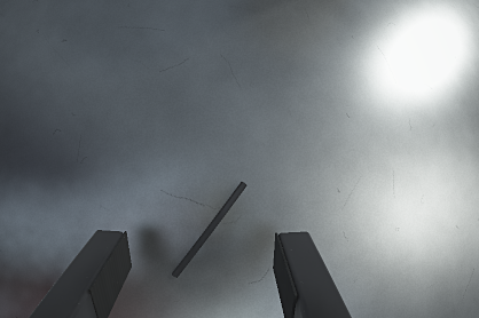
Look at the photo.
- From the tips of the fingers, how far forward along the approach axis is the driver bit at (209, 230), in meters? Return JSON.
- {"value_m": 0.03}
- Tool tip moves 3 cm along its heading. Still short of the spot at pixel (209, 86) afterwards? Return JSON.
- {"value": true}
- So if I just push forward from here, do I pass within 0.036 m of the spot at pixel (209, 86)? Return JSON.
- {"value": false}
